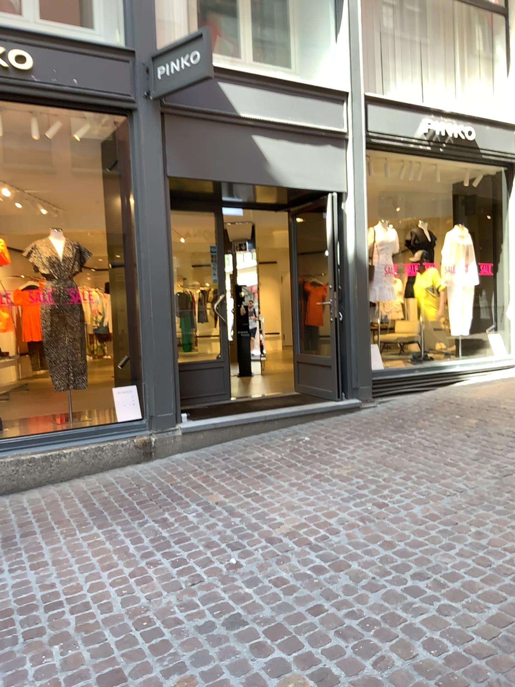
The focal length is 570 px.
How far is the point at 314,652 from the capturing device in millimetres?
2170

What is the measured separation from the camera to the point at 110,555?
3186mm

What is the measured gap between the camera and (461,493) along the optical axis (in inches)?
139

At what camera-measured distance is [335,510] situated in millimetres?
3502

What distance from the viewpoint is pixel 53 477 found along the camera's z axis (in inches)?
180

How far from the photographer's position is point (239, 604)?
256 cm

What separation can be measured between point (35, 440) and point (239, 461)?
1739mm

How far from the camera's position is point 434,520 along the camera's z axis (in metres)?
3.20

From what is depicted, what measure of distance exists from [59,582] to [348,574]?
1.47m

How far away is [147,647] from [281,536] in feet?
3.52

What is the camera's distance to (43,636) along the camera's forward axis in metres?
2.49

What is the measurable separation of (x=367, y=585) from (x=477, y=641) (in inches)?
22.1

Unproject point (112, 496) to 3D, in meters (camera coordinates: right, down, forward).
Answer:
(-1.05, 1.11, 4.12)

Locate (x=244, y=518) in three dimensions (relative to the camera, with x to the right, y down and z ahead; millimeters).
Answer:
(-89, 1082, 3527)

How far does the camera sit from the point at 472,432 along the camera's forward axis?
4754 mm

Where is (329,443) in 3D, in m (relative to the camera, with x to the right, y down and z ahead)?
(0.62, 0.87, 4.96)
